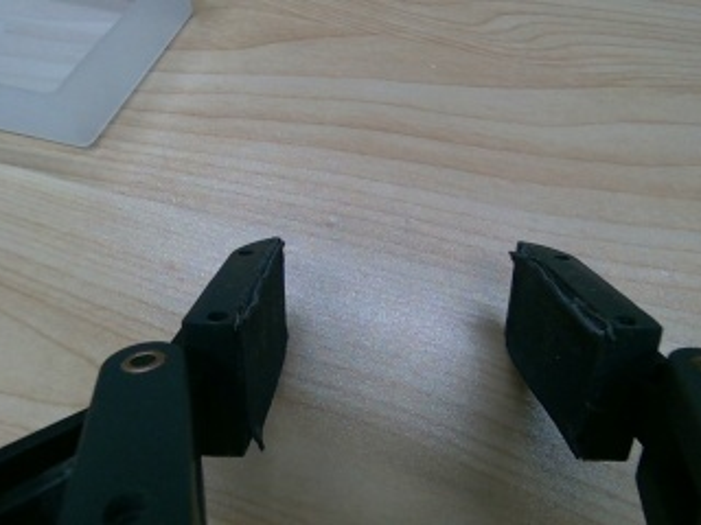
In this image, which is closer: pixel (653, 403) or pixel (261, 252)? pixel (653, 403)
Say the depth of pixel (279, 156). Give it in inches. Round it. 5
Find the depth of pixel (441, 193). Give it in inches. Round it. 5
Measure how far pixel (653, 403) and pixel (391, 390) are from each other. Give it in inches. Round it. 2
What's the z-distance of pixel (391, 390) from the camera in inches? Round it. 4
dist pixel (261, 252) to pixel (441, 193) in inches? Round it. 2
